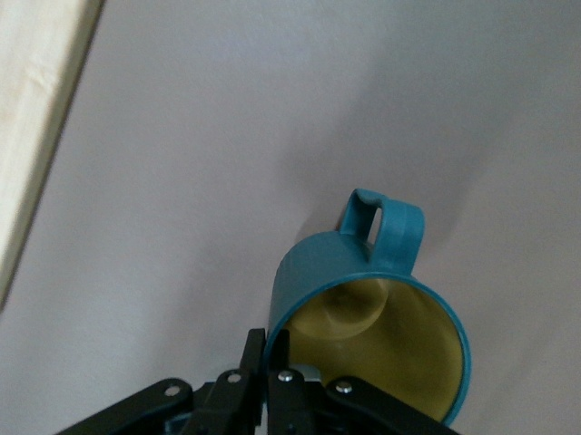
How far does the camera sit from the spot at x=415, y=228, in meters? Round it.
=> The depth is 0.13 m.
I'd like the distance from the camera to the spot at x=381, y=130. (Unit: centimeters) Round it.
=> 23 cm from the camera.
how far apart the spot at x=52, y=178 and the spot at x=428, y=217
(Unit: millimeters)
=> 258 mm or so.
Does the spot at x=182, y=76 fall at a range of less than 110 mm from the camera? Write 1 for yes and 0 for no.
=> 0
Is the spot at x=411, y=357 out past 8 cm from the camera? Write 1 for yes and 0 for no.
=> 1
